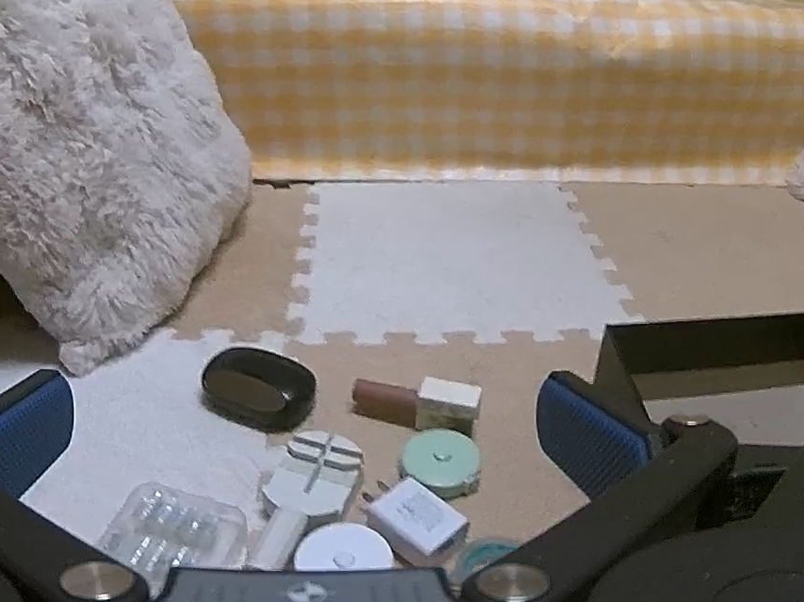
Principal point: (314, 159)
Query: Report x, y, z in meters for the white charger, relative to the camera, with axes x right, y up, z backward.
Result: (0.062, -0.166, -0.356)
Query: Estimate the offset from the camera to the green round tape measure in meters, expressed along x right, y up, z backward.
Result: (0.082, -0.153, -0.403)
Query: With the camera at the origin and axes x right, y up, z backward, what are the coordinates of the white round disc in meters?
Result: (0.020, -0.180, -0.345)
